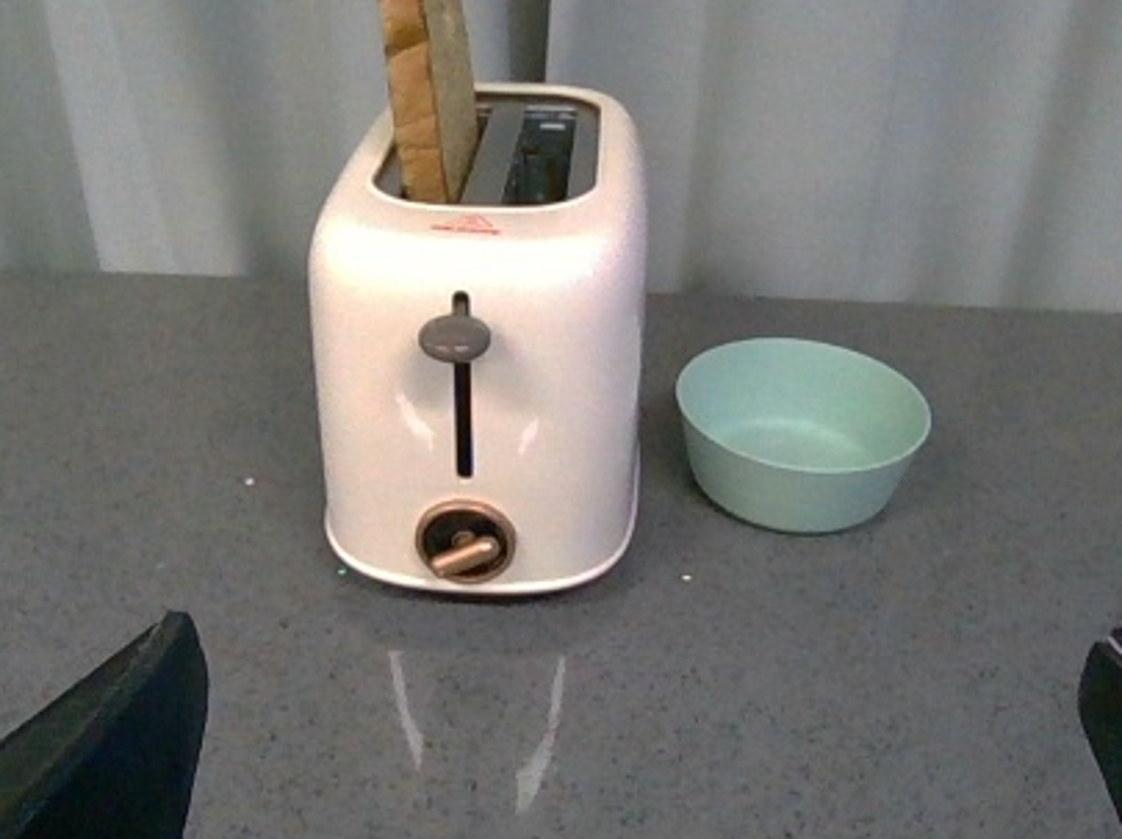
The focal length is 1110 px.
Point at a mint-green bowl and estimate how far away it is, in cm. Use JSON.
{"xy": [802, 433], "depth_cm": 57.9}
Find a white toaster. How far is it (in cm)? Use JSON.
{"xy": [477, 372], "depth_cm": 39.5}
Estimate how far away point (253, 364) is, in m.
0.649
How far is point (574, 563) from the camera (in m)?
0.451
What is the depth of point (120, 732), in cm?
8.3
